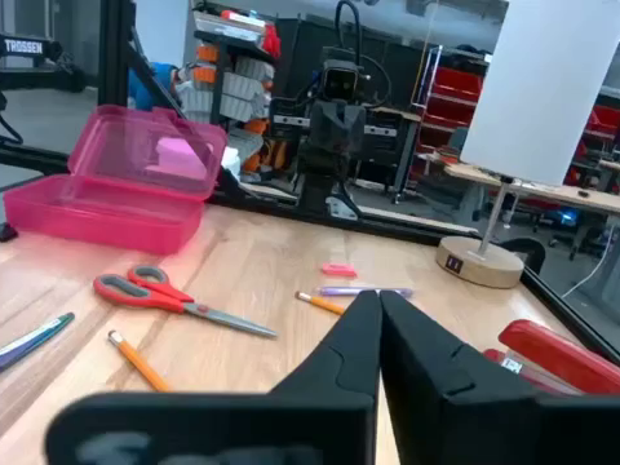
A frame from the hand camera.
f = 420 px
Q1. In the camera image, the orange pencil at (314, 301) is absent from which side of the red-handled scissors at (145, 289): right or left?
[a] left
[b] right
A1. a

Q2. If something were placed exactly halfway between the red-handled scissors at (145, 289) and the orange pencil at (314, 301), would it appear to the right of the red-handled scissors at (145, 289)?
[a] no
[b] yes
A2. b

